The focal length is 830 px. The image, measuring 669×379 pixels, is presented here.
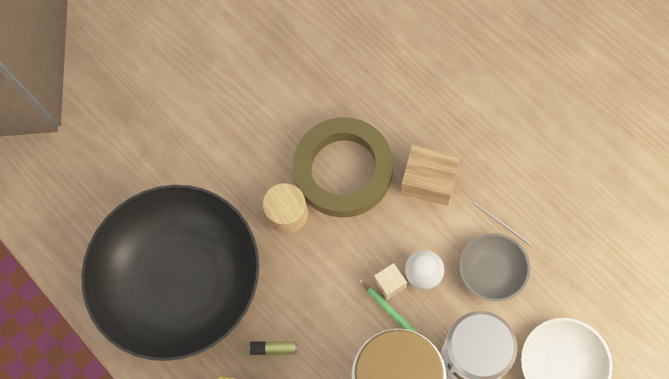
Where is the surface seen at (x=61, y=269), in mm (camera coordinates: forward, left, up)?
(961, 314, -92)

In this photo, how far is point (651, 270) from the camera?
36.17 inches

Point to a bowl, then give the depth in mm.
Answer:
(170, 272), 947 mm

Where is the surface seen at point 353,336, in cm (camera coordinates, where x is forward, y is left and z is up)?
(91.5, -2.0, -16.1)

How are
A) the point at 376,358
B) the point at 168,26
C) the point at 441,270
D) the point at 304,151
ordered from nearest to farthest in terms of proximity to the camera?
1. the point at 376,358
2. the point at 441,270
3. the point at 304,151
4. the point at 168,26

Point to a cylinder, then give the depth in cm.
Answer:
(285,208), 92.8 cm

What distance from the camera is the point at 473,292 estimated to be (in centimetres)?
90.2

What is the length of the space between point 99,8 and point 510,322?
2.108 ft

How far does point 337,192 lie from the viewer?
0.971 m

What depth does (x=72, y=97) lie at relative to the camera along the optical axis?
3.385 ft

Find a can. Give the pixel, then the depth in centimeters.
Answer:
(479, 347), 78.3 centimeters

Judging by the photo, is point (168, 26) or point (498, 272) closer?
point (498, 272)

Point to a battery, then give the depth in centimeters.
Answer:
(273, 347), 90.3 centimeters

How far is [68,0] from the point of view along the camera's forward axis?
1.078 m

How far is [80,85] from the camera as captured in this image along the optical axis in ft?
3.400

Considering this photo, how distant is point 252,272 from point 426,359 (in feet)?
0.786

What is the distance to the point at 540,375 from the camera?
885 millimetres

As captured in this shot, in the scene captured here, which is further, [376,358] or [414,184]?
[414,184]

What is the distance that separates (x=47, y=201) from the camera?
98.9cm

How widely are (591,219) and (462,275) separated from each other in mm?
165

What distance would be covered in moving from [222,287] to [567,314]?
38.2cm
